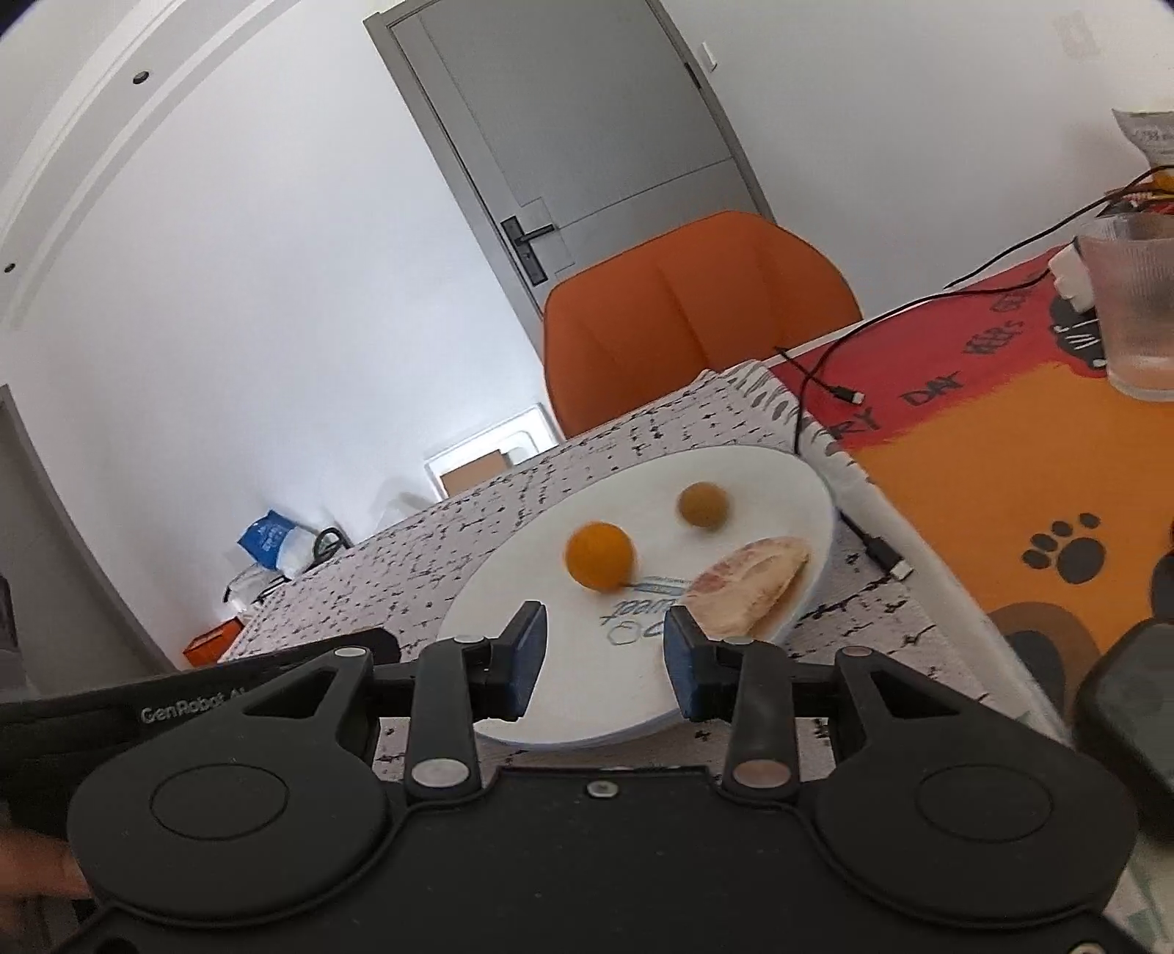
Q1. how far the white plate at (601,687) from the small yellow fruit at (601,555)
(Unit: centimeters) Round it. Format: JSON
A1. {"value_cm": 7}

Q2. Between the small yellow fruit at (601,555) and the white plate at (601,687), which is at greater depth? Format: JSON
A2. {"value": "small yellow fruit"}

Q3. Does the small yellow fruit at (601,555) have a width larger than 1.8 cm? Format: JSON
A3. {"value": true}

